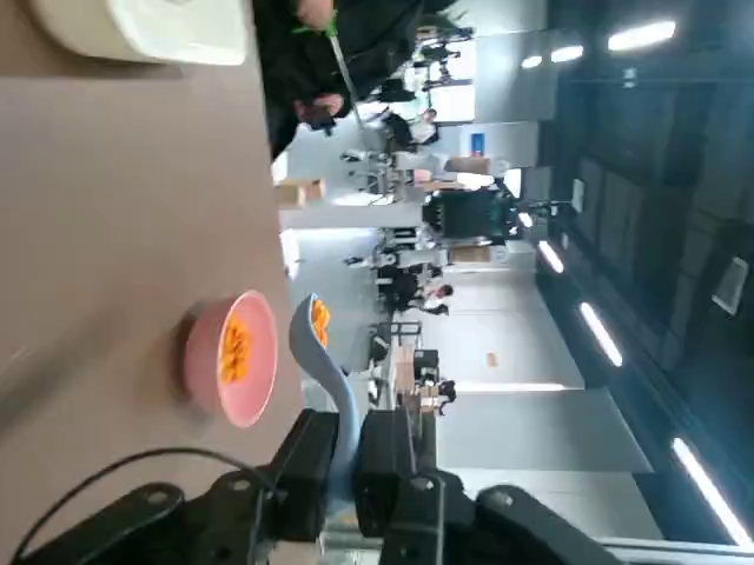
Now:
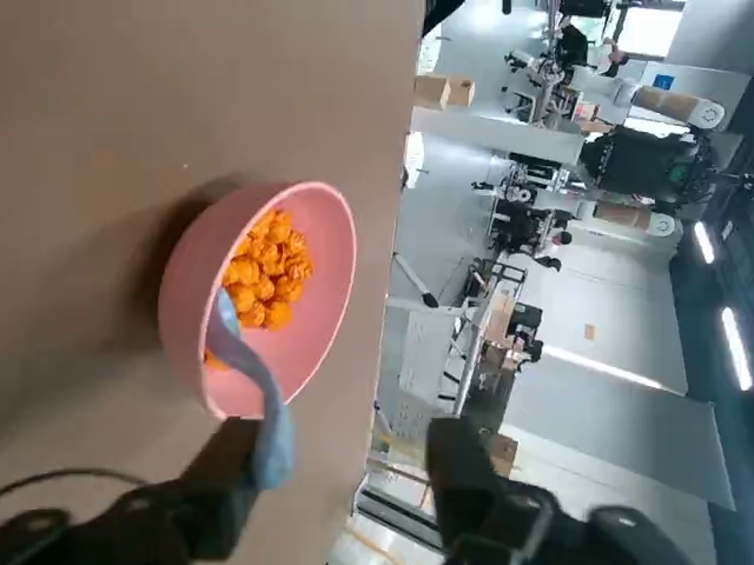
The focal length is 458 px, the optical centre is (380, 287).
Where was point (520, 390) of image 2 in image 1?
[446, 430]
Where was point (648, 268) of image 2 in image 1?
[519, 290]
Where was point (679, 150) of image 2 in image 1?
[490, 196]
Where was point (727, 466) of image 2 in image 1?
[635, 436]
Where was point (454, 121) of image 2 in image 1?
[314, 214]
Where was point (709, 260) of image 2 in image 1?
[560, 269]
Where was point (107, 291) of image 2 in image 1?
[160, 372]
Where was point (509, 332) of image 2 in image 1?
[416, 378]
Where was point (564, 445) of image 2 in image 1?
[504, 469]
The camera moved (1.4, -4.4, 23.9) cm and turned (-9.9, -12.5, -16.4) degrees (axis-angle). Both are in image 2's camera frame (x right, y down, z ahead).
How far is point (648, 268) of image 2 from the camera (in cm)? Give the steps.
In image 1: (519, 290)
Lens distortion: small
Corrected for the turn = (519, 290) rotated by (9.9, 12.5, 16.4) degrees = (642, 266)
Shift in x = 642 − 648 = -6 px, too small to triangulate
Depth ≈ 781.7 cm
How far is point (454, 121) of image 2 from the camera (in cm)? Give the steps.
In image 1: (314, 214)
Lens distortion: small
Corrected for the turn = (314, 214) rotated by (9.9, 12.5, 16.4) degrees = (449, 129)
Shift in y = 129 − 121 = 8 px, too small to triangulate
Depth ≈ 203.4 cm
